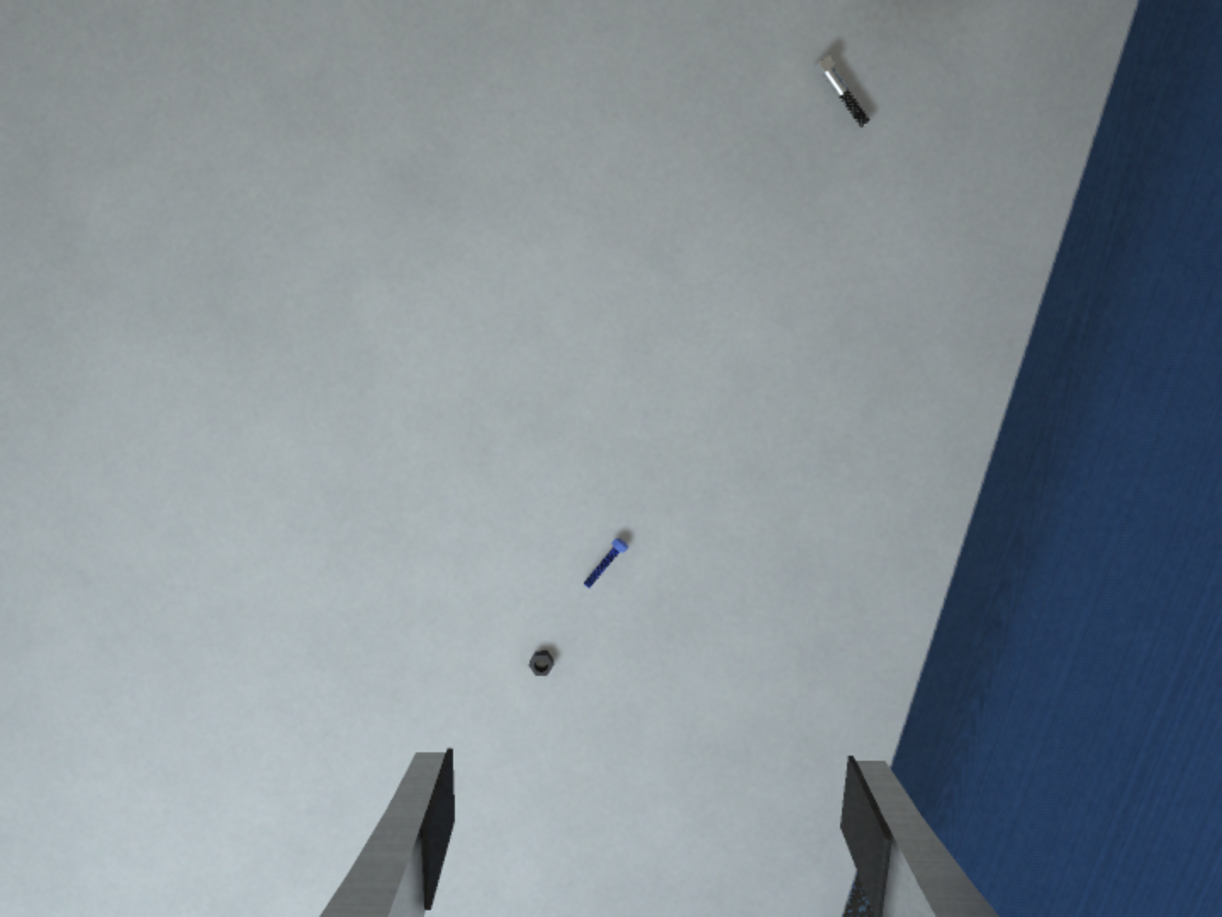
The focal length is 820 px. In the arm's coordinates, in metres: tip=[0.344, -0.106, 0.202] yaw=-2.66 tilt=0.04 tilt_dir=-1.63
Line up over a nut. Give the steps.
Nut: at (545, 668)
Spot straight below the gripper: (619, 510)
Gap right in the picture ~ -0.032 m
Gap up in the picture ~ -0.074 m
Picture right, in the arm's axes = (cos(yaw), sin(yaw)) = (cos(-2.66), sin(-2.66)) = (-0.886, -0.463)
Picture up, in the arm's axes = (-sin(yaw), cos(yaw)) = (0.463, -0.886)
Move = gap right * picture right + gap up * picture up = -0.032 * (-0.886, -0.463) + (-0.074) * (0.463, -0.886) = (-0.006, 0.080) m
Target = tip + move = (0.344, -0.106) + (-0.006, 0.080) = (0.338, -0.026) m
Length of the move = sqrt((-0.006)**2 + 0.080**2) = 0.080 m
Lined up to begin with (within 0.02 m)? 0.080 >= 0.02, so no
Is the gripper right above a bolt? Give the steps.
Bolt: at (606, 561)
Spot straight below the gripper: (619, 510)
Gap right in the picture ~ -0.005 m
Gap up in the picture ~ -0.021 m
Picture right, in the arm's axes = (cos(yaw), sin(yaw)) = (cos(-2.66), sin(-2.66)) = (-0.886, -0.463)
Picture up, in the arm's axes = (-sin(yaw), cos(yaw)) = (0.463, -0.886)
Move = gap right * picture right + gap up * picture up = -0.005 * (-0.886, -0.463) + (-0.021) * (0.463, -0.886) = (-0.005, 0.021) m
Target = tip + move = (0.344, -0.106) + (-0.005, 0.021) = (0.339, -0.085) m
Length of the move = sqrt((-0.005)**2 + 0.021**2) = 0.022 m
Lined up (within 0.02 m)? 0.022 >= 0.02, so no
